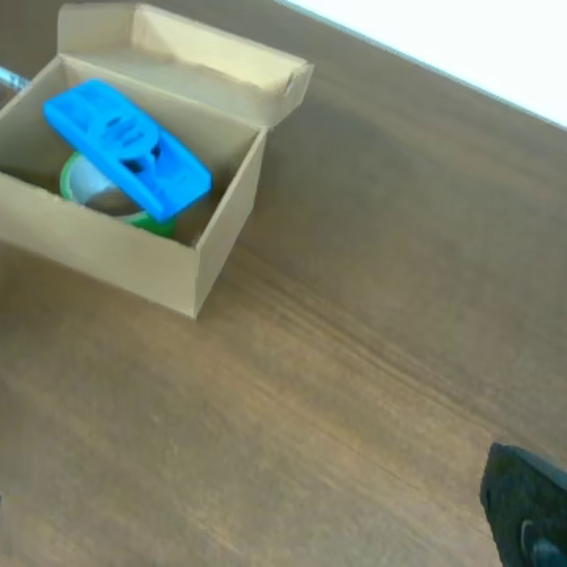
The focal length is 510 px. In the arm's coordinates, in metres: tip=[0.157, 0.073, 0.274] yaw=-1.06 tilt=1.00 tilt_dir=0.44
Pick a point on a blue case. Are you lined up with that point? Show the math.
Blue case: at (111, 131)
Going straight down, the gripper lands at: (197, 565)
Gap right in the image ≈ -0.086 m
Gap up in the image ≈ 0.284 m
Image right, in the arm's axes = (cos(yaw), sin(yaw)) = (cos(-1.06), sin(-1.06)) = (0.489, -0.872)
Image up, in the arm's axes = (-sin(yaw), cos(yaw)) = (0.872, 0.489)
Move = gap right × image right + gap up × image up = -0.086 × (0.489, -0.872) + 0.284 × (0.872, 0.489) = (0.206, 0.214) m
New position = tip + move = (0.157, 0.073) + (0.206, 0.214) = (0.363, 0.287) m
Distance to move = √(0.206² + 0.214²) = 0.297 m
Lined up (within 0.02 m)? 0.297 ≥ 0.02, so no
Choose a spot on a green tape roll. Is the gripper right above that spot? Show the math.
Green tape roll: at (85, 183)
Going straight down, the gripper lands at: (197, 565)
Gap right in the image ≈ -0.108 m
Gap up in the image ≈ 0.269 m
Image right, in the arm's axes = (cos(yaw), sin(yaw)) = (cos(-1.06), sin(-1.06)) = (0.489, -0.872)
Image up, in the arm's axes = (-sin(yaw), cos(yaw)) = (0.872, 0.489)
Move = gap right × image right + gap up × image up = -0.108 × (0.489, -0.872) + 0.269 × (0.872, 0.489) = (0.182, 0.226) m
New position = tip + move = (0.157, 0.073) + (0.182, 0.226) = (0.339, 0.299) m
Distance to move = √(0.182² + 0.226²) = 0.290 m
Lined up (within 0.02 m)? 0.290 ≥ 0.02, so no
